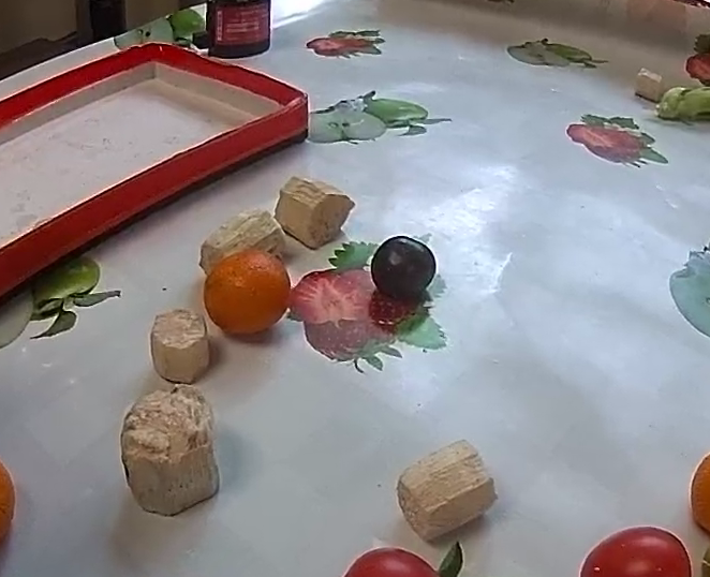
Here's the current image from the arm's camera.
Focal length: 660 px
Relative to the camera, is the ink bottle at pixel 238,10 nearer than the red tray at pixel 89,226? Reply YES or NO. NO
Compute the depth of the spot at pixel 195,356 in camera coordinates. ~25.0 cm
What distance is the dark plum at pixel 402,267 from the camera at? ~28.4 cm
